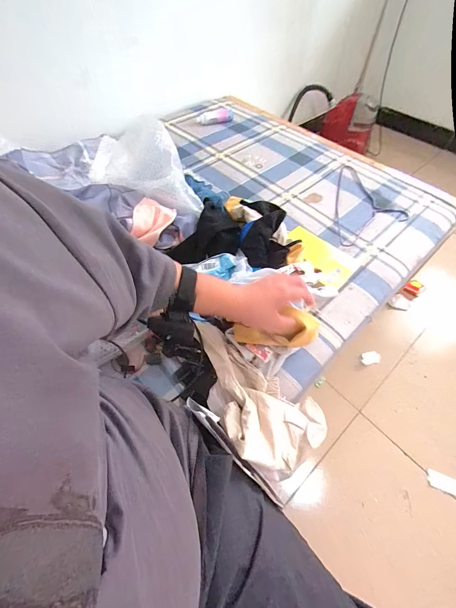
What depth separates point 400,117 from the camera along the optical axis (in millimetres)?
1973

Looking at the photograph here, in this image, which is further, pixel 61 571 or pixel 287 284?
pixel 287 284

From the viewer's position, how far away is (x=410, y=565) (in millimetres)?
721

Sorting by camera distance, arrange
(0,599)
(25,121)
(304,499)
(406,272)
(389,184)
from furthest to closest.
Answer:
1. (25,121)
2. (389,184)
3. (304,499)
4. (406,272)
5. (0,599)

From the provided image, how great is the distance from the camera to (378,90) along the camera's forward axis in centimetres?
170.8

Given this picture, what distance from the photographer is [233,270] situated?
587 mm

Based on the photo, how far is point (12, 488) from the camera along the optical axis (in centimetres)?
11.8

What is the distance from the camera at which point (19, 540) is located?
0.114 meters

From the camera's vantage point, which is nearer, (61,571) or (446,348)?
(61,571)

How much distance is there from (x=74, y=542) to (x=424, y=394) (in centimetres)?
122.6

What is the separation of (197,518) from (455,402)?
3.703 feet

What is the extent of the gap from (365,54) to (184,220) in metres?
1.902

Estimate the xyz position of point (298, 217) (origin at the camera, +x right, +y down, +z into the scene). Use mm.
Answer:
(217, -265, 841)

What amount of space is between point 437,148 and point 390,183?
5.503 ft

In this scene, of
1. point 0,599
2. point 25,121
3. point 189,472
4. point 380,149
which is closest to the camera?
point 0,599

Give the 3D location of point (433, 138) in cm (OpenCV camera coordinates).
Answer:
(151.8, -122.2, 201.5)

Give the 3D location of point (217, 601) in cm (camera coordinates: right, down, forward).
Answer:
(-1.1, 31.8, 29.3)

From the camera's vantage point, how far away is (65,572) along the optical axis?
0.129 meters

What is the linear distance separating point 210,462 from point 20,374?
0.291 metres

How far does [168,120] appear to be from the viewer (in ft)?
3.966

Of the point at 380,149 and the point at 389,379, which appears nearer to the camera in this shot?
the point at 389,379

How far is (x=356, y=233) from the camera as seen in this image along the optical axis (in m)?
0.822

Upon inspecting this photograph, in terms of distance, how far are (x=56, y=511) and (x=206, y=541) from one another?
0.796 feet
